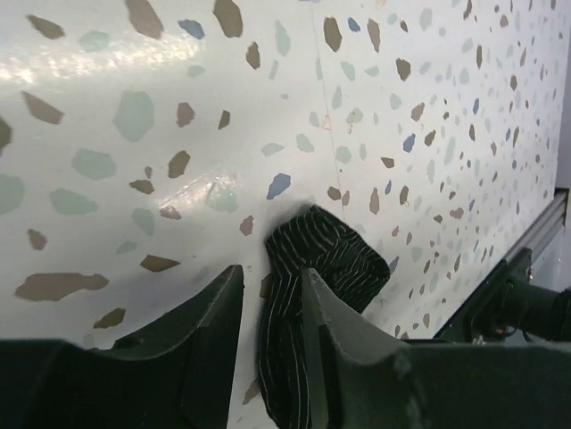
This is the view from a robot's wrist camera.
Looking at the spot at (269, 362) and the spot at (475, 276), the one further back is the spot at (475, 276).
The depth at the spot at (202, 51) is 16 cm.
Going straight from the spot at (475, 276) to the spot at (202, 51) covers 40 cm.
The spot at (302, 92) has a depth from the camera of 20 cm.
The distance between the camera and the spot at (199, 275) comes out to 18 cm.
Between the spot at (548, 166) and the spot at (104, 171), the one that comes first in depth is the spot at (104, 171).
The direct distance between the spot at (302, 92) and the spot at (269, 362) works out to 16 cm.
